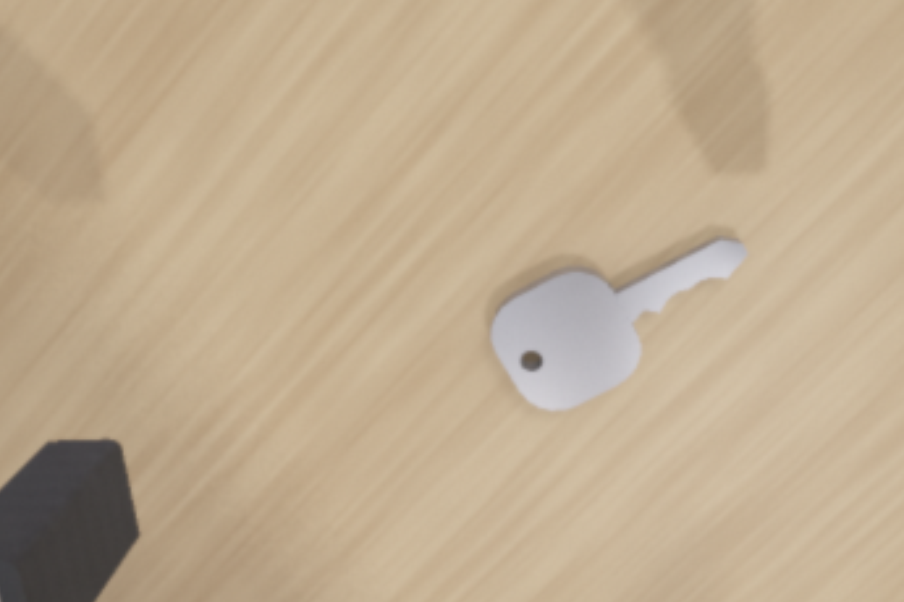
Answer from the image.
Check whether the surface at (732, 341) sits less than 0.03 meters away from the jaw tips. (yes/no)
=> No
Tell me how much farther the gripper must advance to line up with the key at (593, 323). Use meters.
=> 0.049 meters
